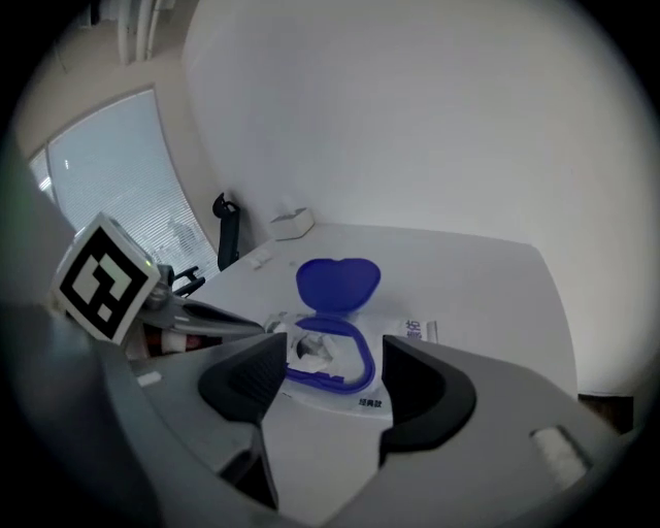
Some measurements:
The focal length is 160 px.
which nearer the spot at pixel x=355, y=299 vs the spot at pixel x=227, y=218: The spot at pixel x=355, y=299.
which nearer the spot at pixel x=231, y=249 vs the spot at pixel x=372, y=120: The spot at pixel x=372, y=120.
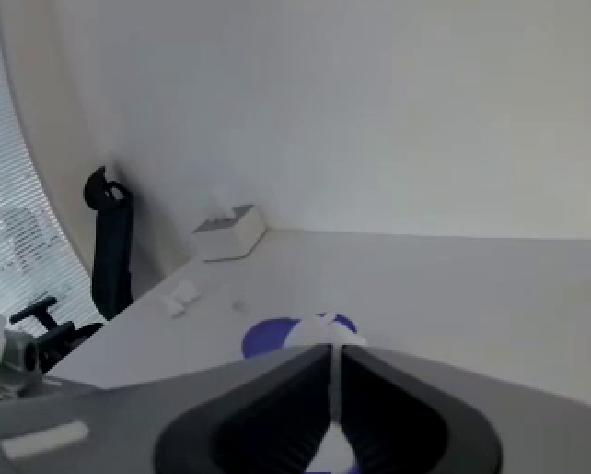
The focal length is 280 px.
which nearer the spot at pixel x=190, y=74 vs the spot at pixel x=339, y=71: The spot at pixel x=339, y=71.
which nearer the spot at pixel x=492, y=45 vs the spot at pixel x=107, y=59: The spot at pixel x=492, y=45.
